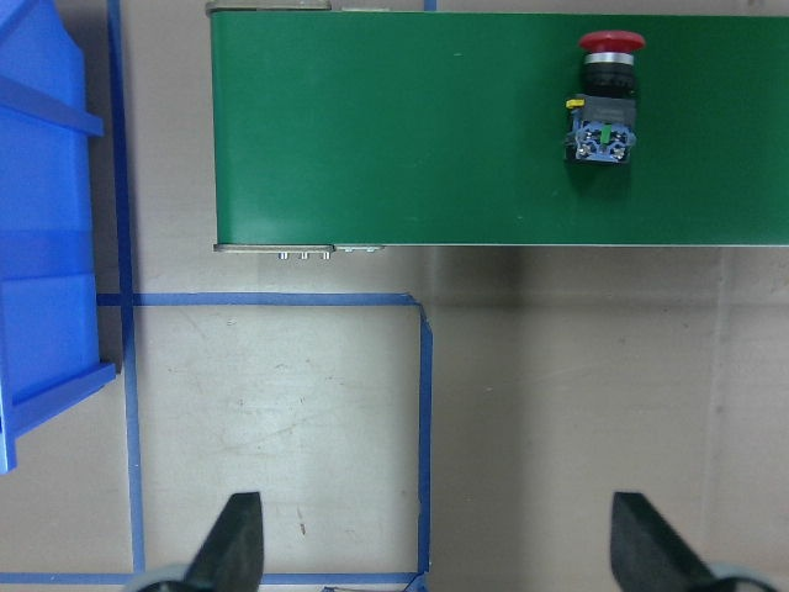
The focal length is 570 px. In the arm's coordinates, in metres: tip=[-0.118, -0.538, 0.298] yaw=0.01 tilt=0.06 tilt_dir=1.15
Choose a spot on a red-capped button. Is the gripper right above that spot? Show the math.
Red-capped button: pixel (604, 107)
Spot straight below the gripper: (407, 345)
Gap right in the picture: about 0.127 m
Gap up in the picture: about 0.164 m
Picture right, in the arm's axes = (cos(yaw), sin(yaw)) = (cos(0.01), sin(0.01)) = (1.000, 0.010)
Picture up, in the arm's axes = (-sin(yaw), cos(yaw)) = (-0.010, 1.000)
Move = gap right * picture right + gap up * picture up = 0.127 * (1.000, 0.010) + 0.164 * (-0.010, 1.000) = (0.125, 0.165) m
Target = tip + move = (-0.118, -0.538) + (0.125, 0.165) = (0.007, -0.373) m
Distance to move = sqrt(0.125^2 + 0.165^2) = 0.207 m
Lined up (within 0.02 m)? 0.207 >= 0.02, so no
